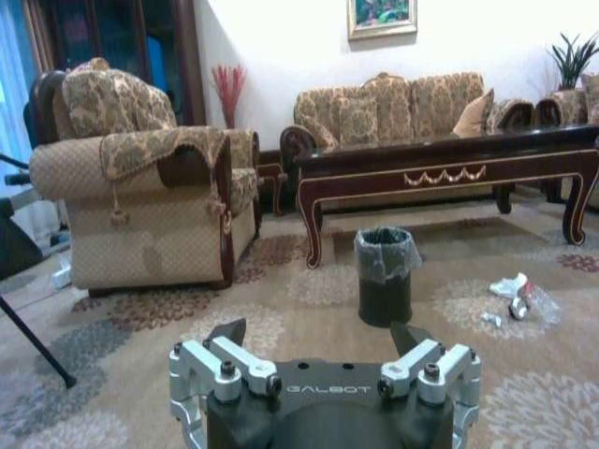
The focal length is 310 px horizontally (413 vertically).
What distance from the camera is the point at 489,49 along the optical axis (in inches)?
135.08

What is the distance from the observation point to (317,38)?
3.53 metres

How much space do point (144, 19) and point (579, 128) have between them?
3.79 m

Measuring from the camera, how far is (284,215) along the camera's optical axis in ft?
9.98

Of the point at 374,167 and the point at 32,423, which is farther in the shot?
the point at 374,167

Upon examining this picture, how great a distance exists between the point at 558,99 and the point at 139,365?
3.06m

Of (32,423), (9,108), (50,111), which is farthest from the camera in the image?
(9,108)

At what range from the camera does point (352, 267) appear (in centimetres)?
177.2

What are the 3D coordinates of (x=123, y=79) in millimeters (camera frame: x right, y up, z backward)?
(-1105, 668, -1843)

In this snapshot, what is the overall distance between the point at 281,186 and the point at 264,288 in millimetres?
1440

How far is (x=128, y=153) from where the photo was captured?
143.9cm

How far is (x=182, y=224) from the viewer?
1624 millimetres

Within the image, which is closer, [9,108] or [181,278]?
[181,278]

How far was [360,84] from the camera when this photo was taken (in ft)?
11.74

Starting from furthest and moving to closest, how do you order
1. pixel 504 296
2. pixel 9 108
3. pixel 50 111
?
pixel 9 108, pixel 50 111, pixel 504 296

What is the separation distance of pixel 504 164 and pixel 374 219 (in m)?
1.07

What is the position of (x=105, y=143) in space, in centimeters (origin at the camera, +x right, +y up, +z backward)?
(-97.1, 29.8, -147.3)

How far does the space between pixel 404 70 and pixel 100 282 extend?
3.36 meters

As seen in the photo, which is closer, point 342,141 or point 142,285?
point 142,285

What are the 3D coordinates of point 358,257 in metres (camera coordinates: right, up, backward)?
(0.227, -0.101, -1.248)

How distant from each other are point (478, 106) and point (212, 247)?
270.4cm

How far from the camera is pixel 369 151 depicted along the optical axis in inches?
65.77

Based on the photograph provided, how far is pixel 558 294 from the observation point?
1.28 meters
